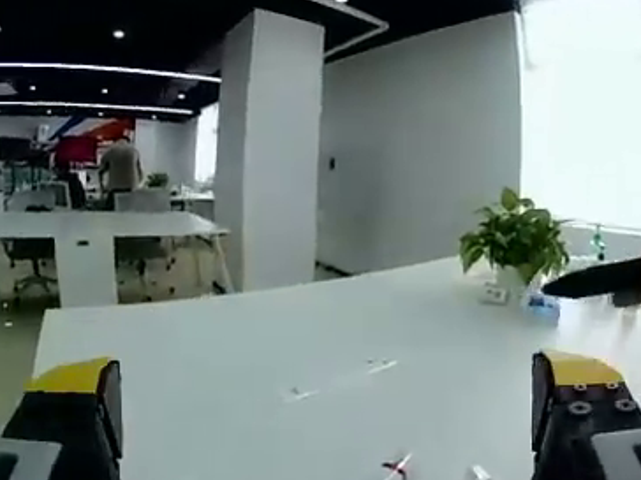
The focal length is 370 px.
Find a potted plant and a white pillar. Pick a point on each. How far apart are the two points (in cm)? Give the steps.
Potted plant: pixel (518, 234), depth: about 105.3 cm
White pillar: pixel (272, 53), depth: about 283.4 cm
Difference in the image plane: about 161.2 cm
Depth difference = 283.4 - 105.3 = 178.1 cm
Total distance = sqrt(difference in the image plane^2 + depth difference^2) = sqrt(161.2^2 + 178.1^2) = 240.2 cm
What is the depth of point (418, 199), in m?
3.070
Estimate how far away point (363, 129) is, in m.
3.587
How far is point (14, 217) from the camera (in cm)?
218.8
